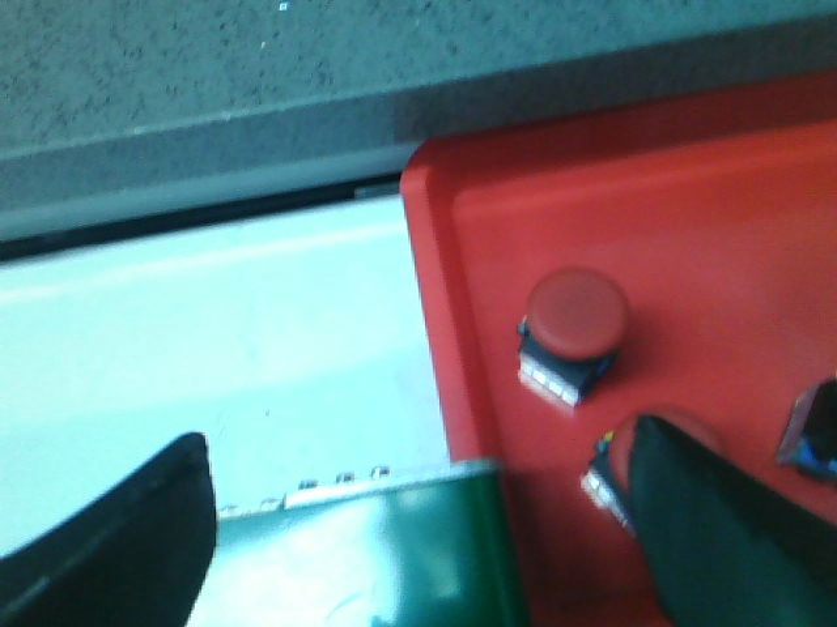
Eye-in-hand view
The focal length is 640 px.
I can touch the red tray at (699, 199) with my fingertips by moving 0.142 meters right, 0.001 meters up and 0.235 meters forward.
